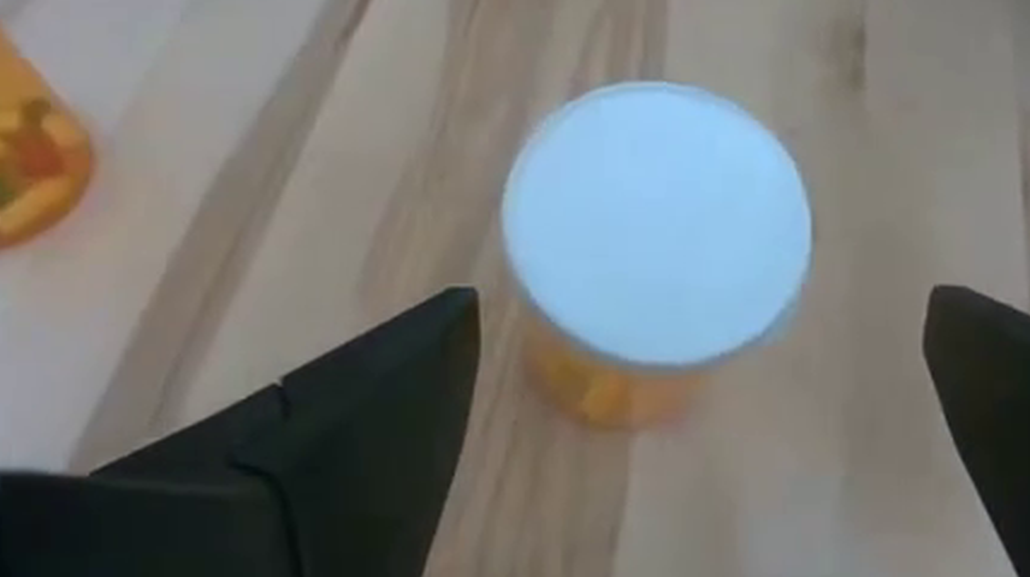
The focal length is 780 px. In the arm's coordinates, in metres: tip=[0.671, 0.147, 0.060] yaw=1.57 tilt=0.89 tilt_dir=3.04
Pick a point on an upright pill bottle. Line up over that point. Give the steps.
Upright pill bottle: pixel (658, 246)
Where the gripper would land: (706, 313)
Error right in the picture ≈ -0.008 m
Error up in the picture ≈ 0.008 m
Picture right, in the arm's axes = (cos(yaw), sin(yaw)) = (cos(1.57), sin(1.57)) = (0.001, 1.000)
Picture up, in the arm's axes = (-sin(yaw), cos(yaw)) = (-1.000, 0.001)
Move = error right × picture right + error up × picture up = -0.008 × (0.001, 1.000) + 0.008 × (-1.000, 0.001) = (-0.008, -0.008) m
Target = tip + move = (0.671, 0.147) + (-0.008, -0.008) = (0.663, 0.139) m
Distance to move = √((-0.008)² + (-0.008)²) = 0.011 m
Lined up to begin with (within 0.02 m)? 0.011 < 0.02, so yes
